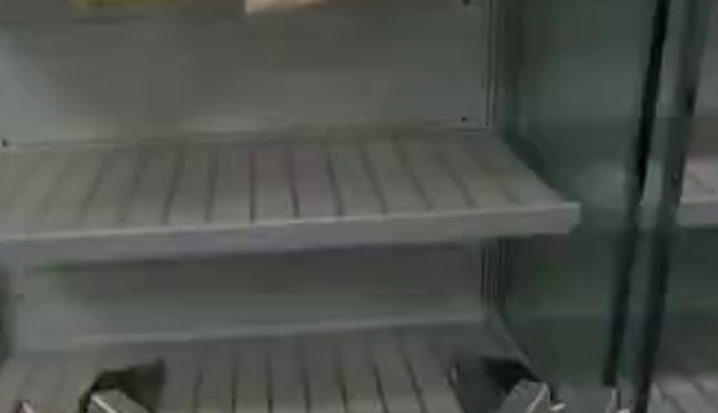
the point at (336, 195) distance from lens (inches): 39.8
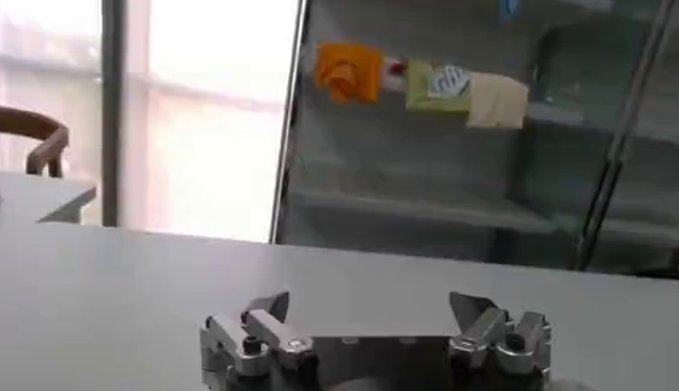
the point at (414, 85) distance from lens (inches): 44.5
